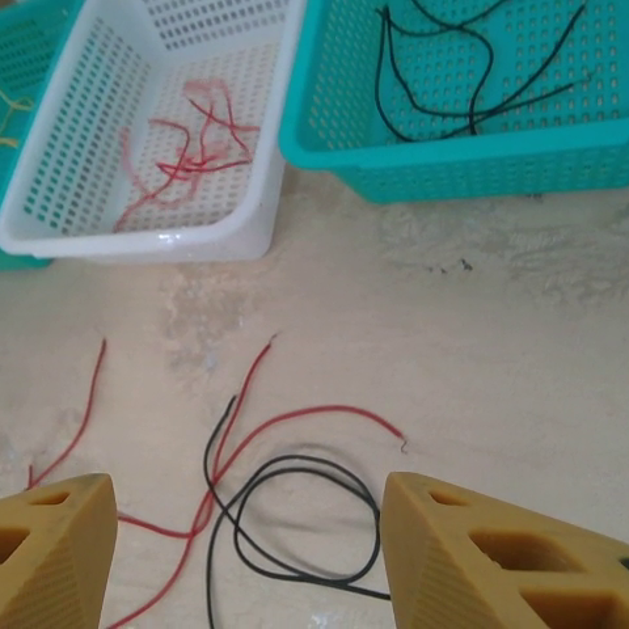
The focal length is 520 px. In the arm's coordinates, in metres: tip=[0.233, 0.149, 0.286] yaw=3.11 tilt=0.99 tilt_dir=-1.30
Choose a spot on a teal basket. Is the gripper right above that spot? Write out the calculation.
Teal basket: pixel (596, 136)
Spot straight below the gripper: (436, 545)
Error right in the image ≈ 0.121 m
Error up in the image ≈ 0.189 m
Image right, in the arm's axes = (cos(yaw), sin(yaw)) = (cos(3.11), sin(3.11)) = (-1.000, 0.032)
Image up, in the arm's axes = (-sin(yaw), cos(yaw)) = (-0.032, -1.000)
Move = error right × image right + error up × image up = 0.121 × (-1.000, 0.032) + 0.189 × (-0.032, -1.000) = (-0.127, -0.185) m
Target = tip + move = (0.233, 0.149) + (-0.127, -0.185) = (0.106, -0.036) m
Length of the move = √((-0.127)² + (-0.185)²) = 0.224 m
Lined up (within 0.02 m)? 0.224 ≥ 0.02, so no
